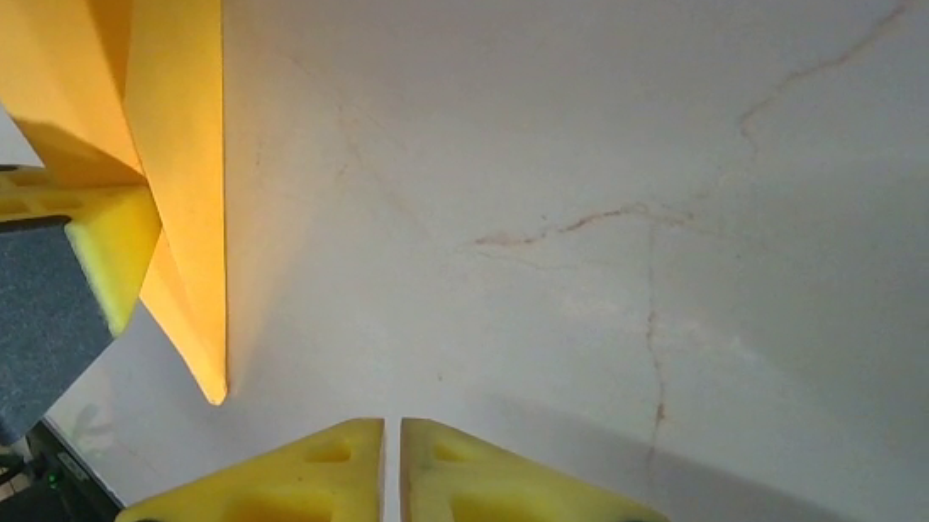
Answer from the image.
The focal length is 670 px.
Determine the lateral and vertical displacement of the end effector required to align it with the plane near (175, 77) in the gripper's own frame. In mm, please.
Left: 57 mm and up: 26 mm
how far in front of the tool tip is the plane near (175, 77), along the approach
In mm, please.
101 mm
